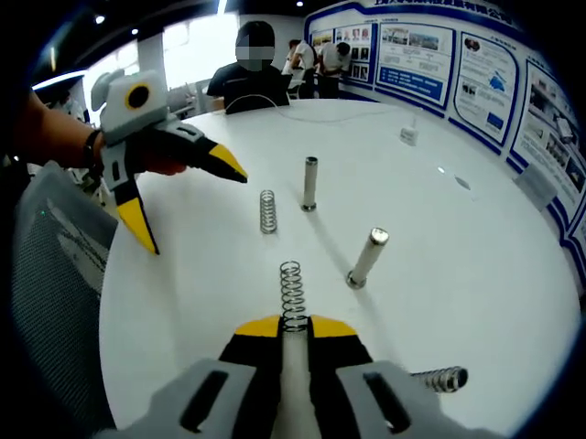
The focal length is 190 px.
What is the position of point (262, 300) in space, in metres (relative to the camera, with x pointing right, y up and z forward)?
(-0.025, -0.056, 0.137)

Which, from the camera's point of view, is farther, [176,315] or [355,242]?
[355,242]

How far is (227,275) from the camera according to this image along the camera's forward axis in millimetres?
150

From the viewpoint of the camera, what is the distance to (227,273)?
15.2 cm

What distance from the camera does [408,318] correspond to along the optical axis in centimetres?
12.2

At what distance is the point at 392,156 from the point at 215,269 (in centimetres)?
34.4

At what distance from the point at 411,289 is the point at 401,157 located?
27.8 cm

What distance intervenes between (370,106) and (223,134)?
67.2 cm

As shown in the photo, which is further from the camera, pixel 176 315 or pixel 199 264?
pixel 199 264

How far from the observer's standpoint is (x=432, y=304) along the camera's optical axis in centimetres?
12.8

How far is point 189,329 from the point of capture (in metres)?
0.114

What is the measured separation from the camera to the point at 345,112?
547 millimetres

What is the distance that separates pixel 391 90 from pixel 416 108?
1.589ft

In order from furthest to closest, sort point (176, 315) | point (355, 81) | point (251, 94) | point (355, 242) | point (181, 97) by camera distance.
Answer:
point (181, 97)
point (355, 81)
point (251, 94)
point (355, 242)
point (176, 315)

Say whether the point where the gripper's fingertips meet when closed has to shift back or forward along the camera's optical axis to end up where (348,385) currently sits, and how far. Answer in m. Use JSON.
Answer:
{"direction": "back", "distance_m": 0.081}

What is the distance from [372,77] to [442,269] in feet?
10.288

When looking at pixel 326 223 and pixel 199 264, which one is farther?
pixel 326 223

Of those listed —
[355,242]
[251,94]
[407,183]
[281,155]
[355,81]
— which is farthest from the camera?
[355,81]

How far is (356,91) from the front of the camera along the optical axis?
2553 mm

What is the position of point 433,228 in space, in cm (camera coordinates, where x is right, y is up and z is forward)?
(16.6, -0.2, 19.1)

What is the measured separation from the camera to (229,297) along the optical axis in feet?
0.447

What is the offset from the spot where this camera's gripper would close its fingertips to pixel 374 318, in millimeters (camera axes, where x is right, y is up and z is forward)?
(55, -8, 0)

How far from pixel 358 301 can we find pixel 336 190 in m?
0.140

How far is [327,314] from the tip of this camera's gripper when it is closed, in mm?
19

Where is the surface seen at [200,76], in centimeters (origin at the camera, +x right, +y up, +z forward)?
(-210.2, 332.8, 290.8)

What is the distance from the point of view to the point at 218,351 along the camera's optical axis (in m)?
0.106

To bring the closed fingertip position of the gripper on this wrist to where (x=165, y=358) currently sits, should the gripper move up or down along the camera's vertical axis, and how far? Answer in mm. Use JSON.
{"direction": "down", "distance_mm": 37}
